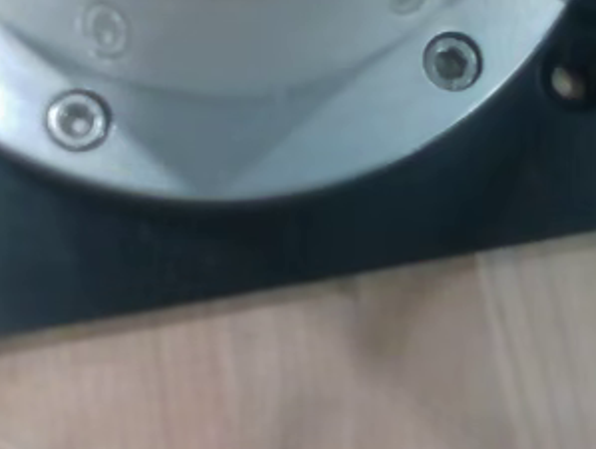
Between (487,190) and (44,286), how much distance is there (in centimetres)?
6.6

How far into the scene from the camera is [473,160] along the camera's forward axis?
0.574 feet

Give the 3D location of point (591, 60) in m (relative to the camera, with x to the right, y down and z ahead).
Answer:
(0.043, -0.024, 0.177)

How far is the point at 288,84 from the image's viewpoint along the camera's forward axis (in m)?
0.13

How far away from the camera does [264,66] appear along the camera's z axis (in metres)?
0.12

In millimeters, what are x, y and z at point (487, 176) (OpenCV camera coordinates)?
(27, -7, 174)

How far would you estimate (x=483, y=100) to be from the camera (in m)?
0.17

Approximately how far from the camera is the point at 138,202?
0.17 m

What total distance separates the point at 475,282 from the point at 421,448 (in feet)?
0.09

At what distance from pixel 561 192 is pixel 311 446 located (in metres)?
0.06

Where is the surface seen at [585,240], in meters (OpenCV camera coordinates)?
(0.046, 0.003, 0.194)

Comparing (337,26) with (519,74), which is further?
(519,74)

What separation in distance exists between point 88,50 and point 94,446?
79 mm

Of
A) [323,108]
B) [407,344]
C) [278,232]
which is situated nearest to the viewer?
[323,108]

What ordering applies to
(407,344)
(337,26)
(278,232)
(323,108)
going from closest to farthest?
(337,26), (323,108), (278,232), (407,344)

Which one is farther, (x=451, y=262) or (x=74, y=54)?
(x=451, y=262)

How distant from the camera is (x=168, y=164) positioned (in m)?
0.16

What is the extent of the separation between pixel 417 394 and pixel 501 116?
45 mm

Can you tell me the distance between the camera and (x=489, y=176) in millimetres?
175

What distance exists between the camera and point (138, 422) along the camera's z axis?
0.18 metres

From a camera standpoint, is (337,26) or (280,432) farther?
(280,432)

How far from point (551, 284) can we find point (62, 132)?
0.08 meters

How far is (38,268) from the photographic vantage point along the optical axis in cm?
18.0
